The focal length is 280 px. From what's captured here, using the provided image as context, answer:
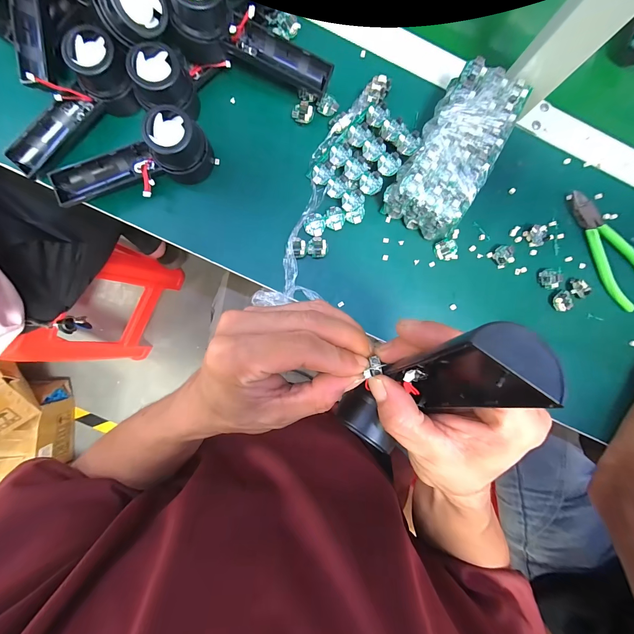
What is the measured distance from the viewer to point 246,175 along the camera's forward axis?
1.104 feet

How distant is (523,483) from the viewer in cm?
49.6

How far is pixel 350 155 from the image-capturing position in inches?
12.34

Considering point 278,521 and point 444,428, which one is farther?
point 278,521

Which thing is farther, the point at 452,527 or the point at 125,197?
the point at 125,197

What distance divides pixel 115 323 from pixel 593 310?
4.053 ft

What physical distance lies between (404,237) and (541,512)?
0.526 metres

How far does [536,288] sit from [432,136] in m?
0.211

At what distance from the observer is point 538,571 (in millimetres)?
492

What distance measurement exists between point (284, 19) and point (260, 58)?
0.067 m

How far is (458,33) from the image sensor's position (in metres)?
0.666

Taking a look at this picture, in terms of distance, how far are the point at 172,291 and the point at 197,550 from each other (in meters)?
0.951

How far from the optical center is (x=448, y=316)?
333mm

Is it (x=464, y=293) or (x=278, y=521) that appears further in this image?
(x=464, y=293)

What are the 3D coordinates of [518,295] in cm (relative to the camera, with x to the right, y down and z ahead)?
(23.8, -2.6, 33.7)

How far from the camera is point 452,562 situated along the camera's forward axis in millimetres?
270

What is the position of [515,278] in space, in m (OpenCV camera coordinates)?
(0.235, -0.045, 0.337)

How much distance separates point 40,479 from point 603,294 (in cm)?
60.1

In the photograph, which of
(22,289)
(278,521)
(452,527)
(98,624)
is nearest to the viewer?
(98,624)

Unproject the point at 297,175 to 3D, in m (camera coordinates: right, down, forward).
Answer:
(-0.024, -0.169, 0.340)

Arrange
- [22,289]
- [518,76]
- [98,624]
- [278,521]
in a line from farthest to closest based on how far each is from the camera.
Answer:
[22,289] > [518,76] > [278,521] > [98,624]

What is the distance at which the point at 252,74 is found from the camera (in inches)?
12.31

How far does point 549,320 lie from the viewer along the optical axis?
1.113ft
